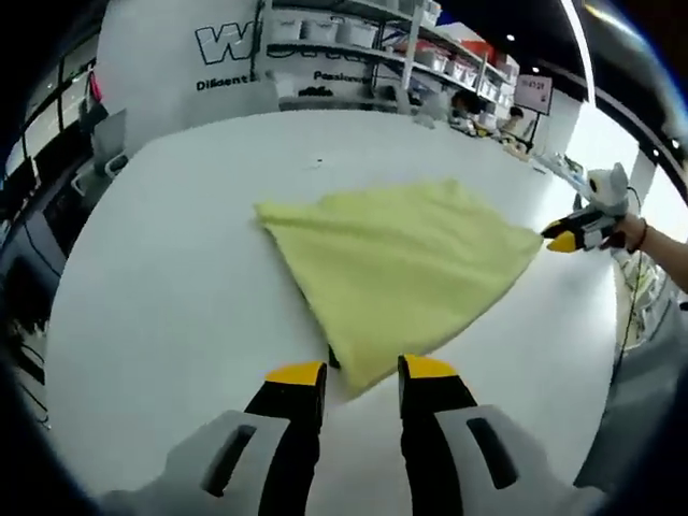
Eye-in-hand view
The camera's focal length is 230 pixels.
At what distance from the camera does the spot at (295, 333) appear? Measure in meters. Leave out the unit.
0.156
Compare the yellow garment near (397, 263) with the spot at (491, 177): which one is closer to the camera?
yellow garment near (397, 263)
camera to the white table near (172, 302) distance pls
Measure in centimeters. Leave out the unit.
15.3
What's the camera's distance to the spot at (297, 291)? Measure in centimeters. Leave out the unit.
18.3
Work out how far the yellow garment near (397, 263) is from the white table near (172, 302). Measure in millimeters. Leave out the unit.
207
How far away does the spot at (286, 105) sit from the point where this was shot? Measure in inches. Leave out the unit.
66.8
